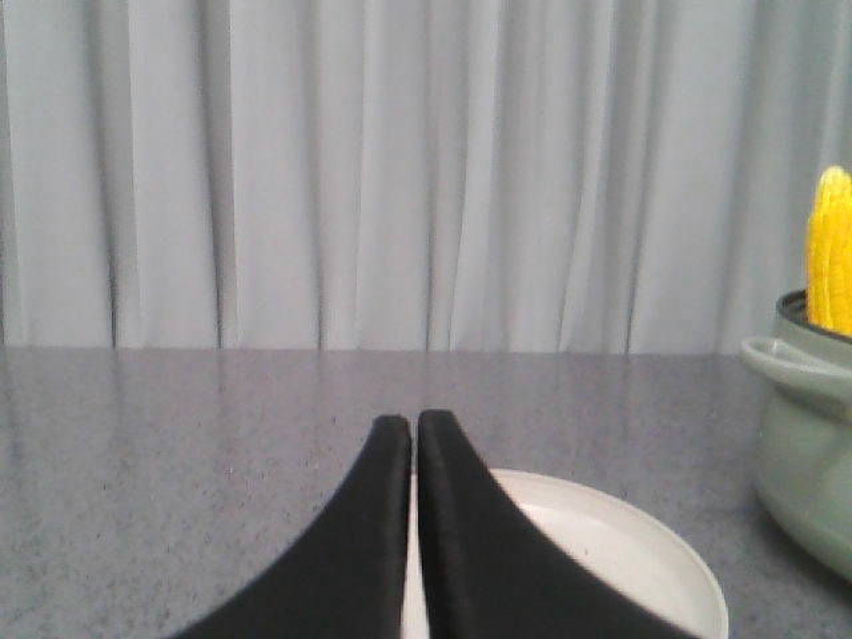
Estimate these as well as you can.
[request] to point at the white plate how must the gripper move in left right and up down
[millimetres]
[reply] Approximately 114 mm to the right and 189 mm down.
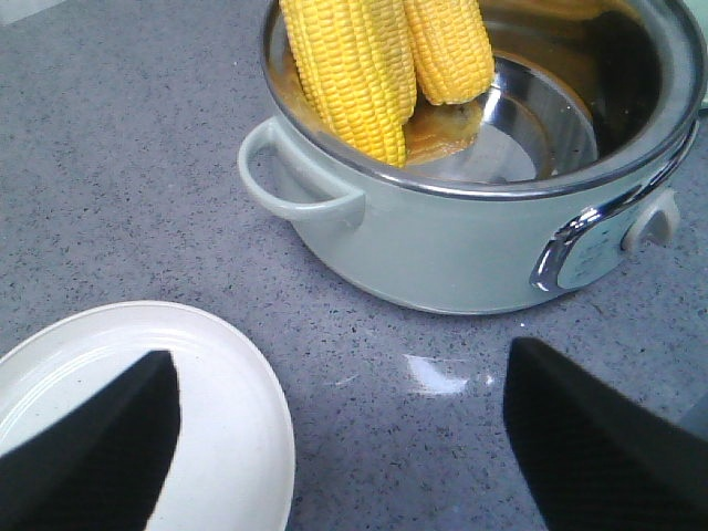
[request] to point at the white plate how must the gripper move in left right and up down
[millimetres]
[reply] Approximately 59 mm to the left and 157 mm down.
